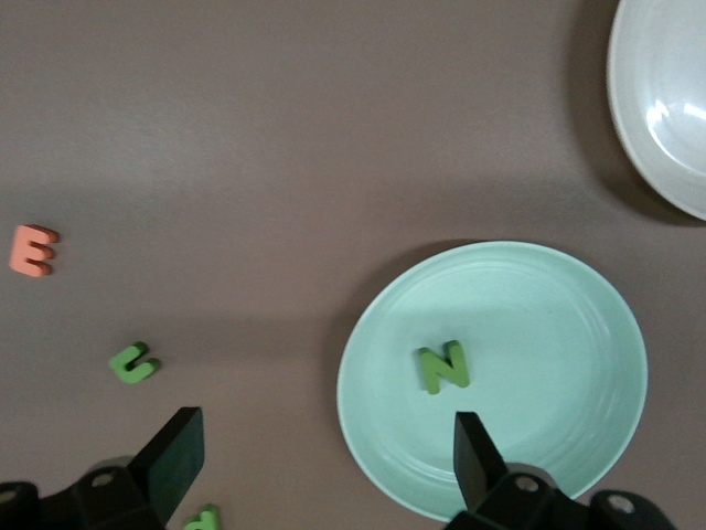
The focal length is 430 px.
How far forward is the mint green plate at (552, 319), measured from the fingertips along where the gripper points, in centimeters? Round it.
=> 12 cm
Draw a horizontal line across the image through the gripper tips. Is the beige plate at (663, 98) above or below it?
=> Above
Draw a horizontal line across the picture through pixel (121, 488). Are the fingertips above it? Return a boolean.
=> True
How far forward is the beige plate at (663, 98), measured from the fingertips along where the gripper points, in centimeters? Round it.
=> 11 cm
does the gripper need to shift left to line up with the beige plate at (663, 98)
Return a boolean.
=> False
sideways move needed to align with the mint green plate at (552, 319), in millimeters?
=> 141 mm right
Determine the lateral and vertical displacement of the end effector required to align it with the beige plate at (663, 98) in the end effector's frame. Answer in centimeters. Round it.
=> 19 cm right, 16 cm up
